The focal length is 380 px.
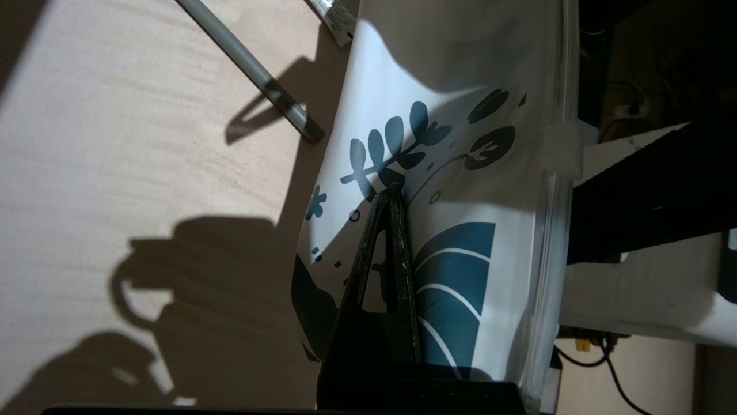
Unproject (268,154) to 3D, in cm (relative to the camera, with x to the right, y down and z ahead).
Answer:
(-5.6, -3.3, 20.9)

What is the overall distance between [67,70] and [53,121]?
2.7 centimetres

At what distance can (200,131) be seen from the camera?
197mm

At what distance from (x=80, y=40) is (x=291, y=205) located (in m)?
0.132

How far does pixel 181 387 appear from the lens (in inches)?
7.30

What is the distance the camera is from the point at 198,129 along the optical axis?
0.196 m

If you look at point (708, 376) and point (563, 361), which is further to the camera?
point (708, 376)

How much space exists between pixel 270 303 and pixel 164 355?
56 mm

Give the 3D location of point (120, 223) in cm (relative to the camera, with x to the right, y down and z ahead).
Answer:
(-12.0, 0.5, 18.1)

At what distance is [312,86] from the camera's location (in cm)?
22.2

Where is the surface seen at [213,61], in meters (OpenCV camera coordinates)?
(-0.083, -0.082, 0.201)

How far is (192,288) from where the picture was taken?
19.0 centimetres

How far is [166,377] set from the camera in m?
0.183

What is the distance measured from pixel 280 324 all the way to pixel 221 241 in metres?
0.055

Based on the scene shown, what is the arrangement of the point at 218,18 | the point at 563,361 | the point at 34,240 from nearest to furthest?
the point at 34,240, the point at 218,18, the point at 563,361

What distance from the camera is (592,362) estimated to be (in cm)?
48.5

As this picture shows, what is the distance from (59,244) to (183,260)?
53mm

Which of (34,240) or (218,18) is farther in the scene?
(218,18)

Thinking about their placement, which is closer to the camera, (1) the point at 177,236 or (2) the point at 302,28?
(1) the point at 177,236

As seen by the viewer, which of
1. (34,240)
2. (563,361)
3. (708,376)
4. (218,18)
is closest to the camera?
(34,240)

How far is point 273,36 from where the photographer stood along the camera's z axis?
0.703ft

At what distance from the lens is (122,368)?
177 millimetres

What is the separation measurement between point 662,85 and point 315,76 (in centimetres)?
171.4
